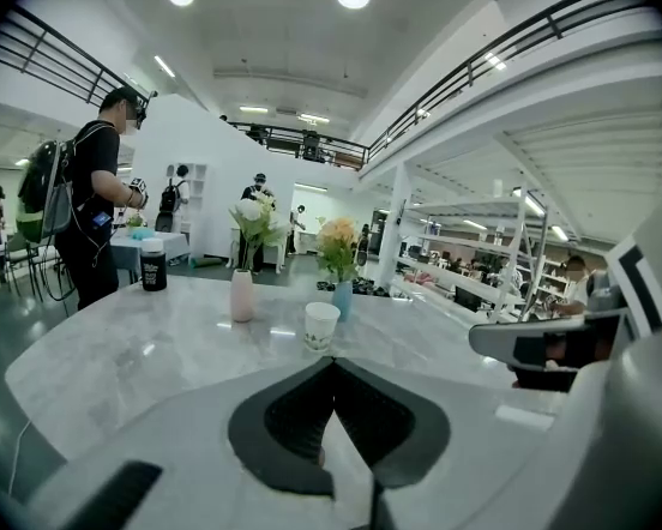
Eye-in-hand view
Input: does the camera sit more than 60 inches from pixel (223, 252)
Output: yep
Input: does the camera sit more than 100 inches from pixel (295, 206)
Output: yep
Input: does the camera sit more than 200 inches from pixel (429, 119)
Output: nope
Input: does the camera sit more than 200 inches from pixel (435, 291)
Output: nope
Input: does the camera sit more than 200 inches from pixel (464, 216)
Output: nope
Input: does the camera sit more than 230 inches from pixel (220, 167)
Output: nope
